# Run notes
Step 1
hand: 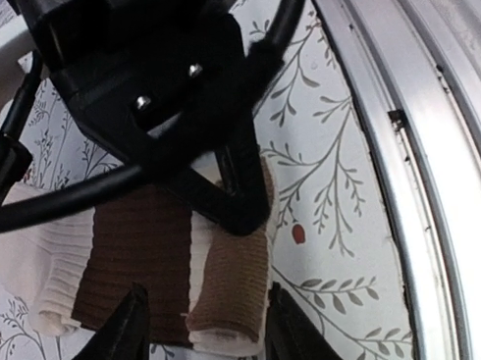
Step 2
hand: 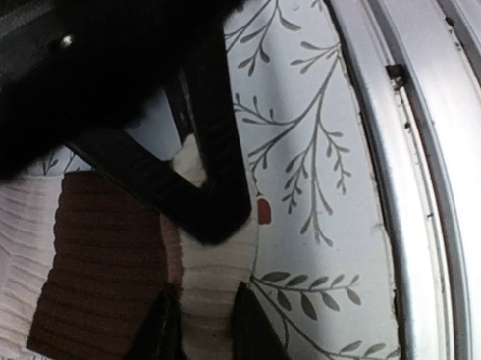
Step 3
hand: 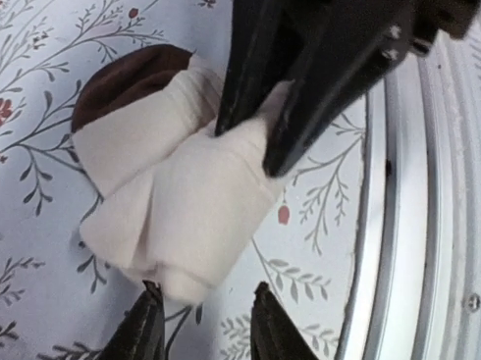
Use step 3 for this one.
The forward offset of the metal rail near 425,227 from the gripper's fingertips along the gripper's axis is 0.046 m.
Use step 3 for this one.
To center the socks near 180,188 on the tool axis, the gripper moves 0.008 m left and 0.029 m up.
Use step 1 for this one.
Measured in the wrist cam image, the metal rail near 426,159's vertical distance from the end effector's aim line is 0.028 m up.
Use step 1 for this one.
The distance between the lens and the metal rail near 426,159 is 0.116 m.
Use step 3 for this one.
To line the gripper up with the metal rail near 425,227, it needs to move 0.112 m right.
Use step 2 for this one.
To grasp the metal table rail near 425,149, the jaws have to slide right.
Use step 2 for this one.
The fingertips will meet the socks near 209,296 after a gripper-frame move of 0.001 m right, 0.012 m up and 0.006 m back.
